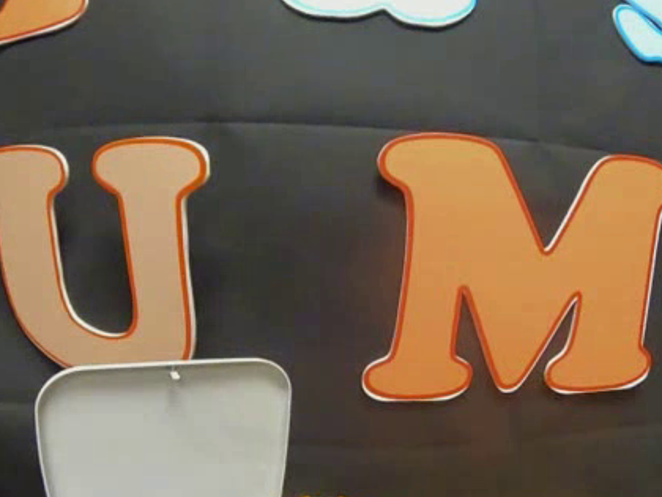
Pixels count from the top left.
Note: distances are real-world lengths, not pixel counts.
Operator: How far is the spot at pixel (465, 428) to the spot at pixel (347, 303)?
Robot: 21.7 cm.
Operator: How far is the spot at pixel (92, 257) to the spot at pixel (194, 286)?
Robot: 12.7 cm.
Operator: How far is the spot at pixel (137, 269) to the spot at pixel (514, 357)?
Robot: 41.9 cm.
Operator: I need to know: is the spot at pixel (514, 357) over 100 cm from the camera? (yes/no)
Robot: No.
Operator: Are the camera and the spot at pixel (582, 262) less than 100 cm apart? (yes/no)
Robot: Yes.
